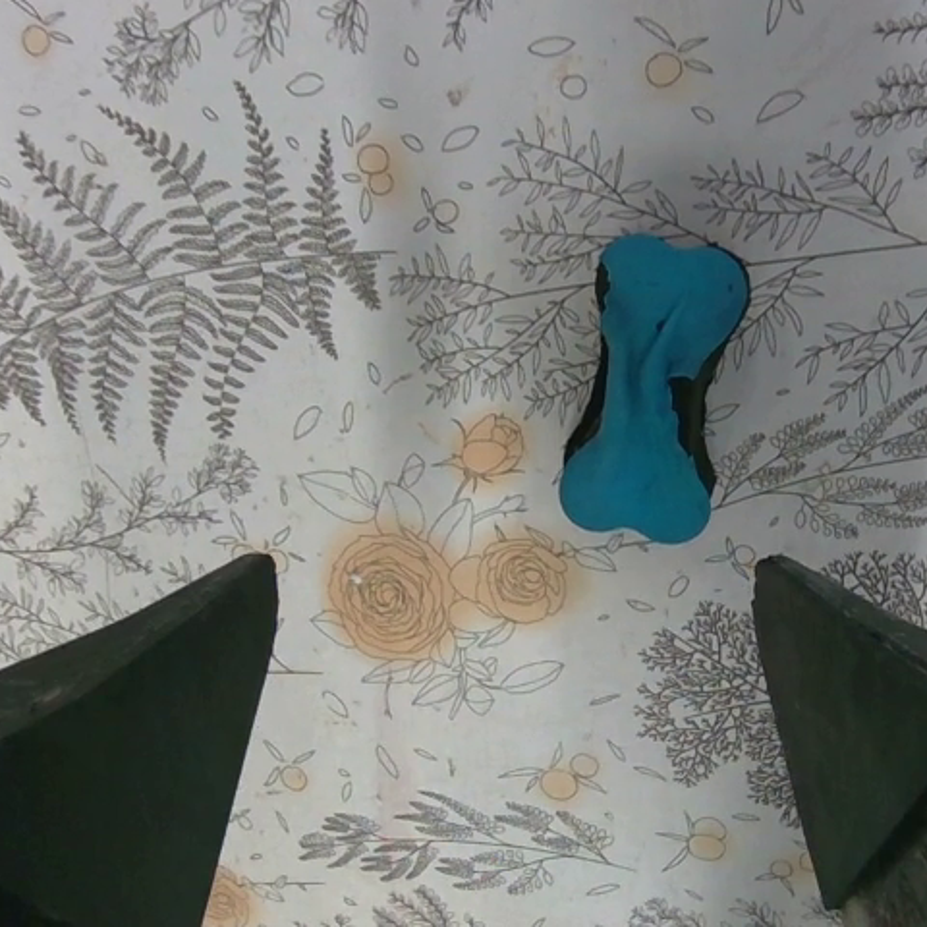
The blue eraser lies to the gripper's right.
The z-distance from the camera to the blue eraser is 7.8 in.
